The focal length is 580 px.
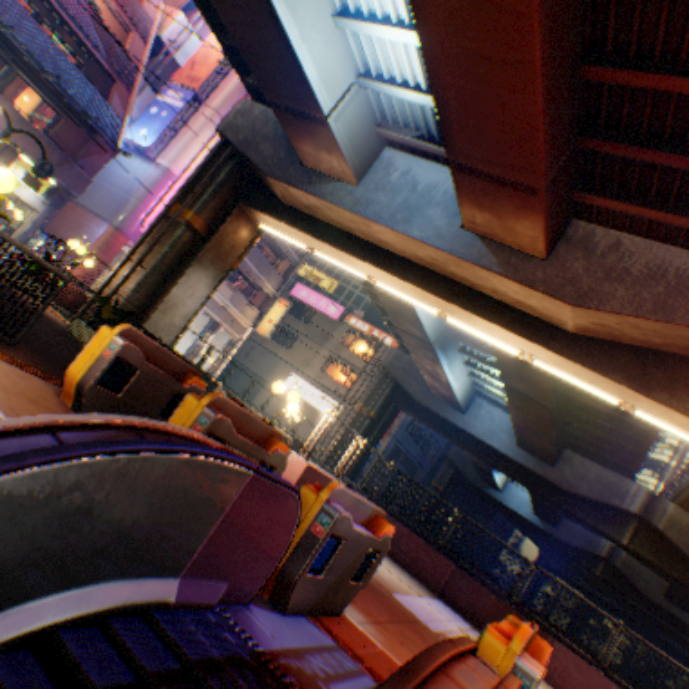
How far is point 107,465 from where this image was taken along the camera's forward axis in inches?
114

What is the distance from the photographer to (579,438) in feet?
101

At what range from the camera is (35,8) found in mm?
24474

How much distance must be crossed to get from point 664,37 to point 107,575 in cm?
1017

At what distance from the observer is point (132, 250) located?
17725 mm

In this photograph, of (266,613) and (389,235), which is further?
(389,235)

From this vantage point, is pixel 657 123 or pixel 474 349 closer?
pixel 657 123

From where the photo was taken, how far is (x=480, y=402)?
34.9m

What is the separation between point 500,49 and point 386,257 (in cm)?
804

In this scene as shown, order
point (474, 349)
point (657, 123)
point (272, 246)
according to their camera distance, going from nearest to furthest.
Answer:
point (657, 123), point (474, 349), point (272, 246)

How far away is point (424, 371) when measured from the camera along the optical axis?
31666 millimetres

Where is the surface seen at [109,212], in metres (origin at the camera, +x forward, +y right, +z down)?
(31.68, -13.42, -7.58)

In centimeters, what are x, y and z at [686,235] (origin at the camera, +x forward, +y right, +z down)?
(1264, 730, -239)

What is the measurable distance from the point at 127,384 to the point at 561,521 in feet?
180

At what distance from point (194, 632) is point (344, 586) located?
2971 mm

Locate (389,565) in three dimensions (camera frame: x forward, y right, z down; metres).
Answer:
(15.13, 1.08, 5.43)

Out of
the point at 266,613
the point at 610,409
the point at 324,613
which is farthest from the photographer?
the point at 610,409

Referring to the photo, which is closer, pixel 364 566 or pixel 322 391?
pixel 364 566

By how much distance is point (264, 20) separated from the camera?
1127cm

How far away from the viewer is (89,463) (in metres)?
2.78

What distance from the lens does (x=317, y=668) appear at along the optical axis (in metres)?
4.78

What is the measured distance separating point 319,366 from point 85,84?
32088 mm

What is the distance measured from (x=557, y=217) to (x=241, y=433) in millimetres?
8883
